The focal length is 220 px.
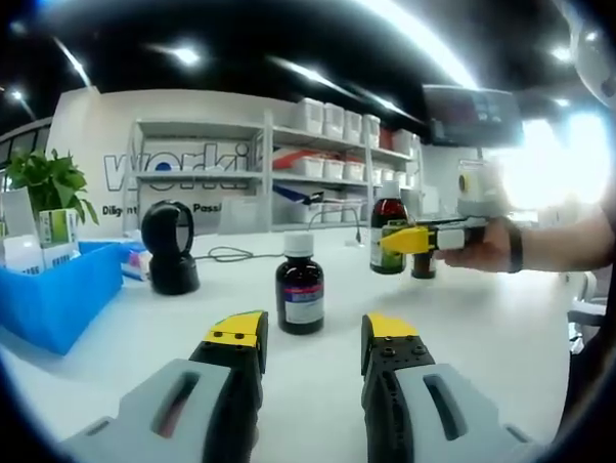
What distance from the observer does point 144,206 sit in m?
1.289

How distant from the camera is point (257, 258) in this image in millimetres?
506

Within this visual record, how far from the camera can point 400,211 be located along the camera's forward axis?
243 mm

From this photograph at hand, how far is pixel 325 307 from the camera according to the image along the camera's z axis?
0.256 meters

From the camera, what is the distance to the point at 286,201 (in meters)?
1.654

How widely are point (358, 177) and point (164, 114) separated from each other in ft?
5.892

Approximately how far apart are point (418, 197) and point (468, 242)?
2198mm

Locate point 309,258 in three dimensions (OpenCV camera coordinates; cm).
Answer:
(0.1, 2.5, 20.3)

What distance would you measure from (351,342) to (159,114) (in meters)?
2.072

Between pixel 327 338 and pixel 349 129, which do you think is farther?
pixel 349 129

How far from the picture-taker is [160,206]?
0.833 feet

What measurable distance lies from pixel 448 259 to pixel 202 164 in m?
1.681

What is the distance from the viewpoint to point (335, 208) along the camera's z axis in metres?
1.654

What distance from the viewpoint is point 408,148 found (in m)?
2.061

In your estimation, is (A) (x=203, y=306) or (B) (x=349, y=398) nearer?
(B) (x=349, y=398)

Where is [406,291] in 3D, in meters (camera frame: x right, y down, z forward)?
(0.145, 0.088, 0.287)

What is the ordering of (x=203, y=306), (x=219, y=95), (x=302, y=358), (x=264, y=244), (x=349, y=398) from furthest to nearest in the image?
1. (x=219, y=95)
2. (x=264, y=244)
3. (x=203, y=306)
4. (x=302, y=358)
5. (x=349, y=398)

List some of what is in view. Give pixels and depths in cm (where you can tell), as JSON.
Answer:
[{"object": "black scanner", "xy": [168, 248], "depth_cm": 25.7}, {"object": "brown medicine bottle", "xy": [300, 287], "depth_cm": 19.0}, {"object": "white table", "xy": [485, 332]}, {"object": "green plant", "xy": [50, 183]}, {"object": "blue bin", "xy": [55, 291]}, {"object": "larger brown bottle", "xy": [388, 217], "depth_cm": 24.5}]
